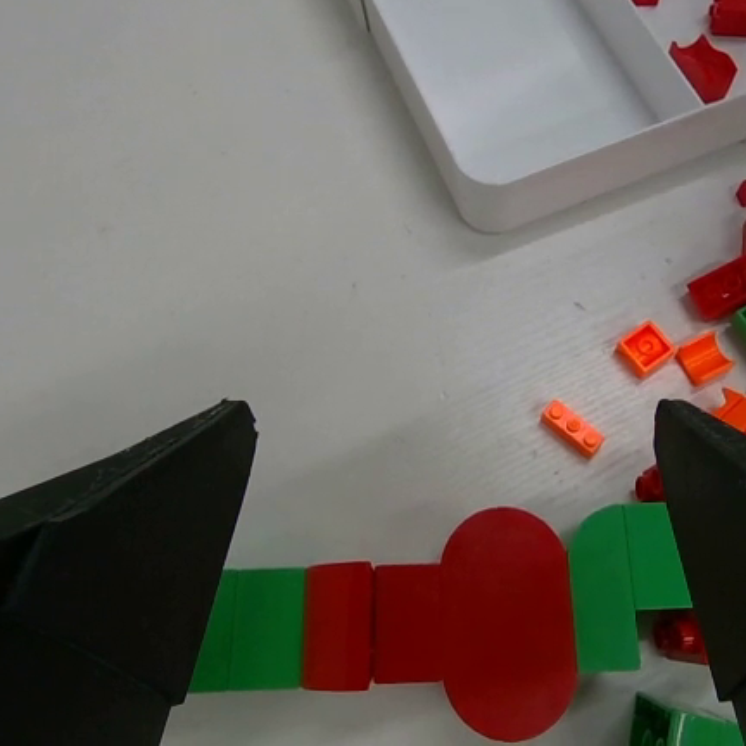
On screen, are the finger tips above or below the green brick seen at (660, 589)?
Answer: above
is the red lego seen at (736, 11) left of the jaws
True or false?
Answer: false
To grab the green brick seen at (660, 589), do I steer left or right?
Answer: right
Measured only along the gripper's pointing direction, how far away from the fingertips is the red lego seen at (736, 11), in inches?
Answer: about 9.1 in
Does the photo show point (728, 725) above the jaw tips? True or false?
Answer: false
